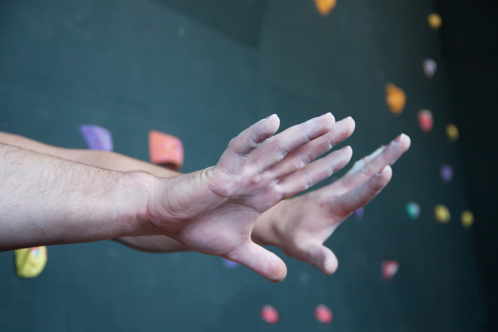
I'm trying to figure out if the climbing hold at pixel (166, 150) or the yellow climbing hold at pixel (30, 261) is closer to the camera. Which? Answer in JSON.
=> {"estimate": "yellow climbing hold"}
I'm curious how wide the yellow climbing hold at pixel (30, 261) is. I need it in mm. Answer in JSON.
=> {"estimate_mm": 96}
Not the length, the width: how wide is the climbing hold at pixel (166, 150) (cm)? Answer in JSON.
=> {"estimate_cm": 11.1}
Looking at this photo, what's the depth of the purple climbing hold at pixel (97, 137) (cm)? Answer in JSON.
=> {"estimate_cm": 174.2}
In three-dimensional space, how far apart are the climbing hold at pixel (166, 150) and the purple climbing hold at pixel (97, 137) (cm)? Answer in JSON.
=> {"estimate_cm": 23.4}
